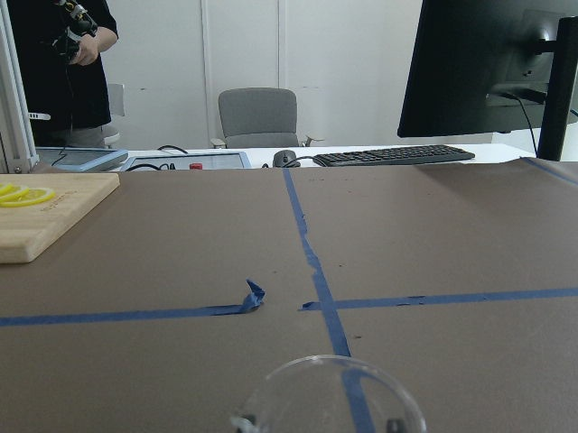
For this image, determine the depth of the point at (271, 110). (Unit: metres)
2.322
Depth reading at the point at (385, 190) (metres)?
0.555
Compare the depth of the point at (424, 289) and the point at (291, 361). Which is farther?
point at (424, 289)
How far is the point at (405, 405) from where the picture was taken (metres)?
0.209
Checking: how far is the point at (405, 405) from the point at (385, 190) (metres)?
0.375
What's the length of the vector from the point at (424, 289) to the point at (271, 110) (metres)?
2.115
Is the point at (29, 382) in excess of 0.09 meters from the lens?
yes
